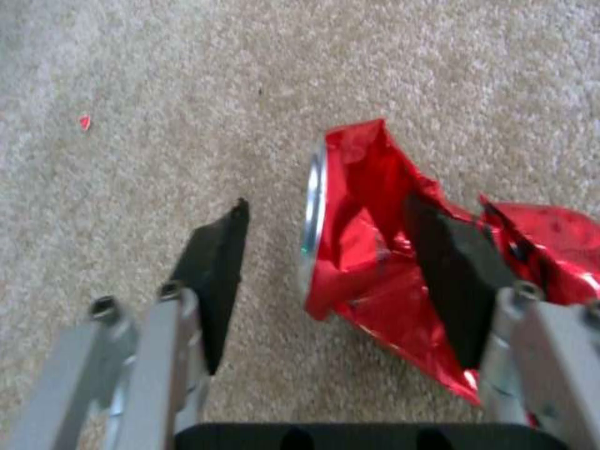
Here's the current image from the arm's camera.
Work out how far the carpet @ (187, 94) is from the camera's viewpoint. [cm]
Roughly 19.1 centimeters.

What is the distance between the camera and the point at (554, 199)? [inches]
Roughly 5.6 inches.

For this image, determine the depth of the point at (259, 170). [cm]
Roughly 16.9 centimeters.

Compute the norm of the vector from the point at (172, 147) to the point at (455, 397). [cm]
Roughly 17.6 centimeters.

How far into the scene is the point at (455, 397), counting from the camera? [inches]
Roughly 4.9 inches.

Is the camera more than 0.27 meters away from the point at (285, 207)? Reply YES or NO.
NO.

